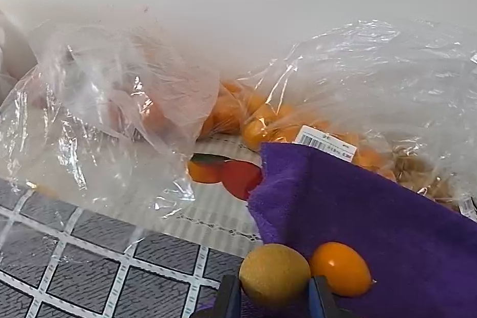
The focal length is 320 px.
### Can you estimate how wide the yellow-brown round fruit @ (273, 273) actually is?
Around 26mm.

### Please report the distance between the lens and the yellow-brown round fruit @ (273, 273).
Around 114mm.

